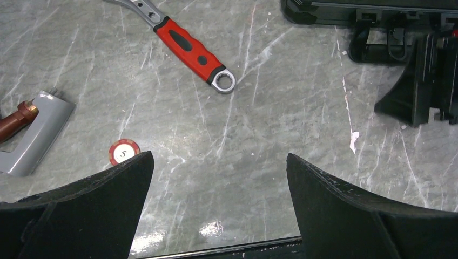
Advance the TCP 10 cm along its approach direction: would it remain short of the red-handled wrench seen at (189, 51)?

yes

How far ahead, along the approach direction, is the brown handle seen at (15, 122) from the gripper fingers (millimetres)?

101 mm in the pointing direction.

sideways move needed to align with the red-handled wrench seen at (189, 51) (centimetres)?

It comes to 5 cm to the left.

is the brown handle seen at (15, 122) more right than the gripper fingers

no

